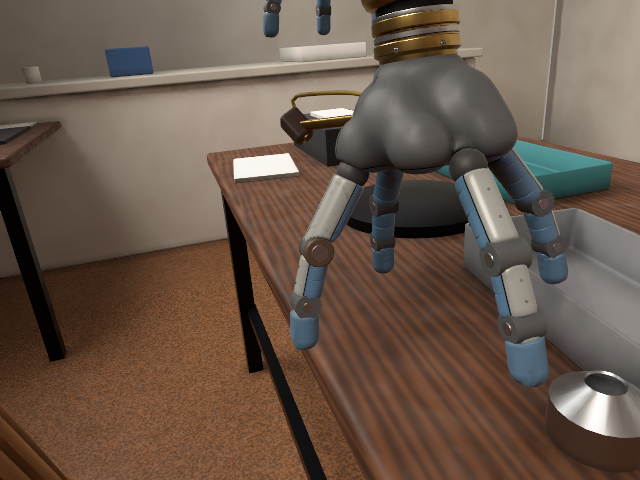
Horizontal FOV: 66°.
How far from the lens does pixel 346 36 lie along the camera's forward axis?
12.045 ft

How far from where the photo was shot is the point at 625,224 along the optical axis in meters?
0.728

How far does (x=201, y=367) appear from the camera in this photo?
1745 millimetres

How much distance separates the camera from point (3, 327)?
2.111 m

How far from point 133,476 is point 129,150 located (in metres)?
1.742

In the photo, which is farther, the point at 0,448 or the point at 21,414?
the point at 21,414

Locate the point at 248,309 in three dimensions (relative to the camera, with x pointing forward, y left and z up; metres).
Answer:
(1.603, 0.234, -0.228)

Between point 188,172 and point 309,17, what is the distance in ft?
5.377

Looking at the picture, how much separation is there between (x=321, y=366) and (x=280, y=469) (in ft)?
3.192

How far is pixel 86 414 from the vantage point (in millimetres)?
1555

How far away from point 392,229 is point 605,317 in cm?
23.8

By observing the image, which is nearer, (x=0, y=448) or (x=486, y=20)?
(x=0, y=448)

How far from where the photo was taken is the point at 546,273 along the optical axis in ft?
1.350

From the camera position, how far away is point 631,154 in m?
3.833

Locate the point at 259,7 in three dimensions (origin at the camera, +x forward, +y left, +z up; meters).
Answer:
(3.423, 0.423, 1.627)

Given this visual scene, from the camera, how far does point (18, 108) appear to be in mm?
2350

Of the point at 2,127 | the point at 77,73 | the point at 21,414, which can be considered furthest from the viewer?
the point at 77,73

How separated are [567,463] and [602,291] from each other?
0.268m

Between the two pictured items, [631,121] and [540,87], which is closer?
[631,121]

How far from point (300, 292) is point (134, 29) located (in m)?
3.441

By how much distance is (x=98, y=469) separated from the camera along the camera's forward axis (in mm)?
1343

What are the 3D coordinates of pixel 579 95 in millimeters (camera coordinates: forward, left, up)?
(4210, -2234, 1244)

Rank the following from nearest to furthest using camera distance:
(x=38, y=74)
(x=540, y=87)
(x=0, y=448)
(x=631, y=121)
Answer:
(x=0, y=448)
(x=38, y=74)
(x=631, y=121)
(x=540, y=87)
